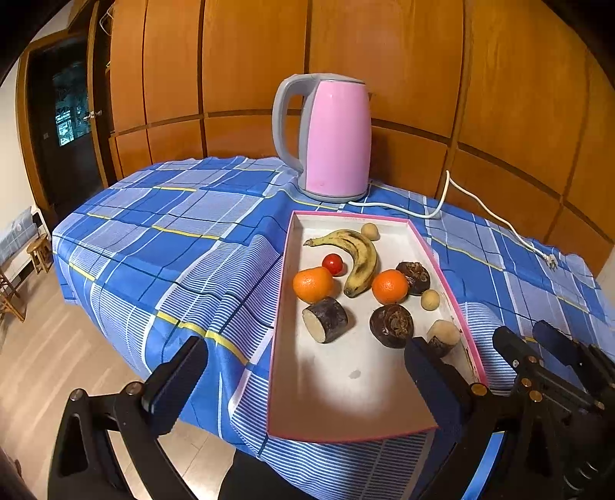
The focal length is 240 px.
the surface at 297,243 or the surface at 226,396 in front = The surface at 226,396.
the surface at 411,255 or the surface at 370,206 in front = The surface at 411,255.
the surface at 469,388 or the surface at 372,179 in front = The surface at 469,388.
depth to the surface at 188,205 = 44 centimetres.
